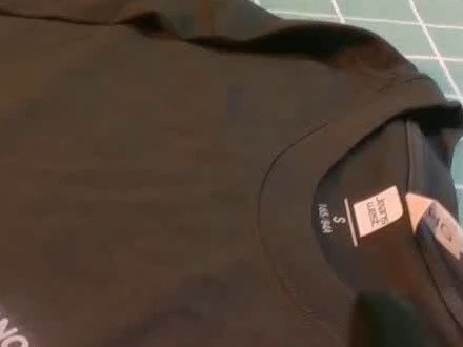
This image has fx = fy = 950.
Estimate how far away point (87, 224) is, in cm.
39.7
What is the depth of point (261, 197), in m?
0.428
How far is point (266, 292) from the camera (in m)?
0.377
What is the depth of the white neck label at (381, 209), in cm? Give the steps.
Real size ≈ 2.4 cm
Edge pixels: (351, 223), (401, 201)
Size in pixels = √((401 − 351)² + (223 − 201)²) = 55 px
Depth = focal length × real size / size in pixels = 950 × 2.4 / 55 = 41.5 cm
